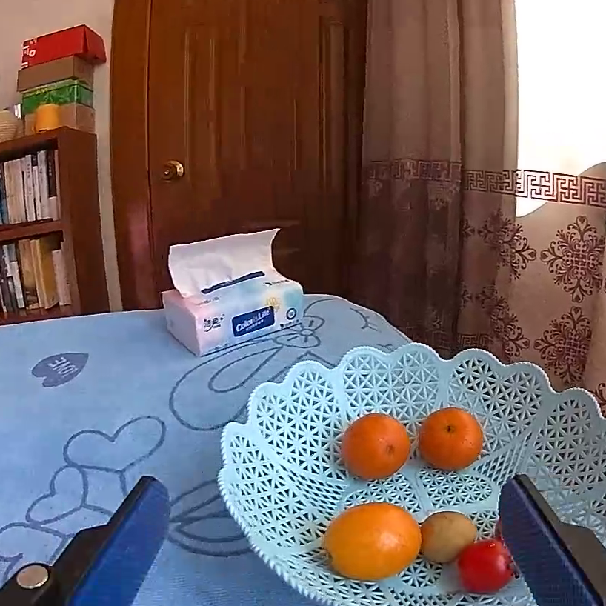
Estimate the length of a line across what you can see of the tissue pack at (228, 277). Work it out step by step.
True span ≈ 11.1 cm
Opposite edges: (221, 237), (241, 342)
Span in the image = √((241 - 221)² + (342 - 237)²) = 107 px
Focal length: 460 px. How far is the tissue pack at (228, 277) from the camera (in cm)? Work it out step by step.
Depth = focal length · true span / span in the image = 460 · 11.1 / 107 = 47.7 cm
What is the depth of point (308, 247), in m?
1.430
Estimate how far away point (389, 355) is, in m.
0.309
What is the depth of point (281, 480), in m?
0.238
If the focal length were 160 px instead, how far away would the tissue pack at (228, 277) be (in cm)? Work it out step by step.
Depth = focal length · true span / span in the image = 160 · 11.1 / 107 = 16.6 cm
